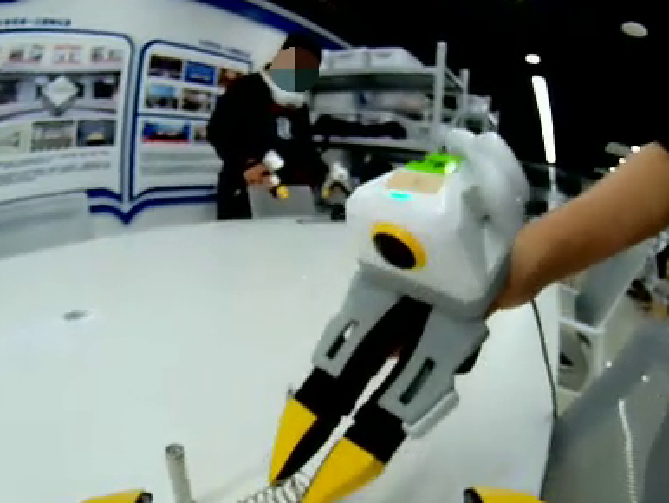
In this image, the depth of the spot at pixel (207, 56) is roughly 7.7 ft.
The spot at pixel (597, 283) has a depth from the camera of 3.7 ft.
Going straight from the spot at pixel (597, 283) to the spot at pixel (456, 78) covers 6.2 ft.
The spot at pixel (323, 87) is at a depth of 10.5 ft.
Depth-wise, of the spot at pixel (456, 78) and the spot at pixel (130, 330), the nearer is the spot at pixel (130, 330).
